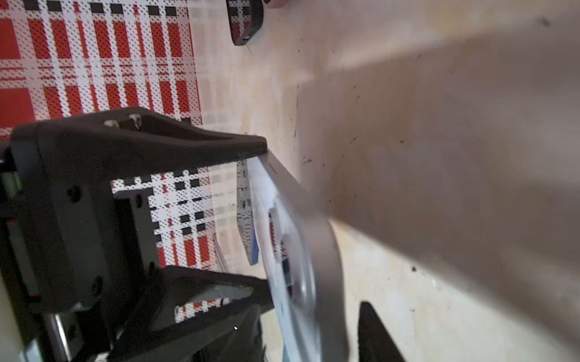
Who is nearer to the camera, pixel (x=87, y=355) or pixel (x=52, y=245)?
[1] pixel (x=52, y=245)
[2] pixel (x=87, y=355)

1

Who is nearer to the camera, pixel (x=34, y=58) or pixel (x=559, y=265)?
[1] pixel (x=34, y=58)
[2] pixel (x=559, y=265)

2

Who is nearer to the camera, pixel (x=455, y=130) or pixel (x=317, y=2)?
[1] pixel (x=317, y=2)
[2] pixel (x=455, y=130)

2

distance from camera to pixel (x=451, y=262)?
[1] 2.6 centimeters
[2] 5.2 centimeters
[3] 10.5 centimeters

3

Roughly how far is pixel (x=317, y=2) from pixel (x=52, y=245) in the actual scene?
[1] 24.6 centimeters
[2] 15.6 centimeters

2

